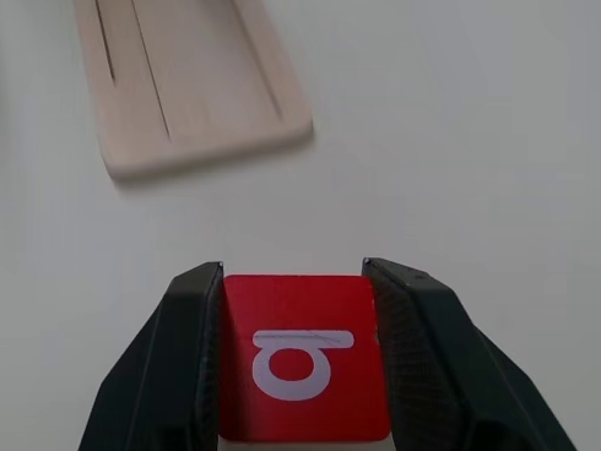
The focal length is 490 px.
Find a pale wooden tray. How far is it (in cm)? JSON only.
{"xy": [194, 81], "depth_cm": 14.6}
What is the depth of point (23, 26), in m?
0.154
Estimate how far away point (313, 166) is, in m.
0.140
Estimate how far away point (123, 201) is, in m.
0.130
